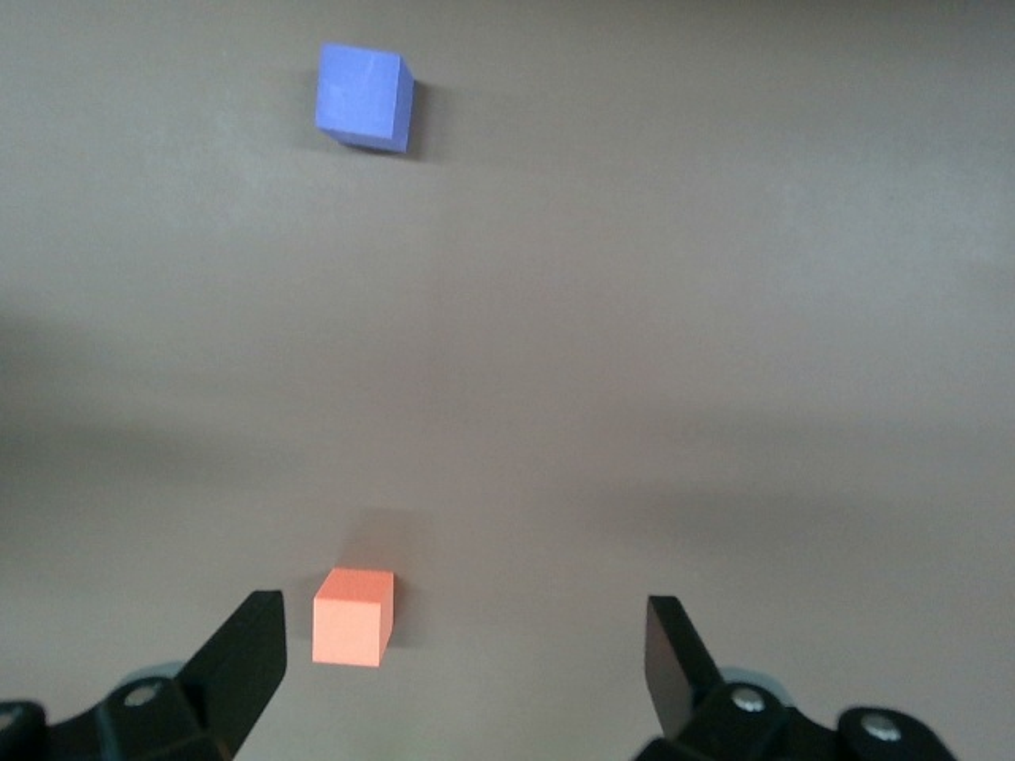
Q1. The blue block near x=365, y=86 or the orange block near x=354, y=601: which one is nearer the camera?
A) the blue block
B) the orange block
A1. A) the blue block

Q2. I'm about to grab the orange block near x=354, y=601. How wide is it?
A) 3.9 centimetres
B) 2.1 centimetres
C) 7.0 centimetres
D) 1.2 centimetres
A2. C) 7.0 centimetres

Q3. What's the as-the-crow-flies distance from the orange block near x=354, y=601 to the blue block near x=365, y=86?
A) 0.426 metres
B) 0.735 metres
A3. A) 0.426 metres

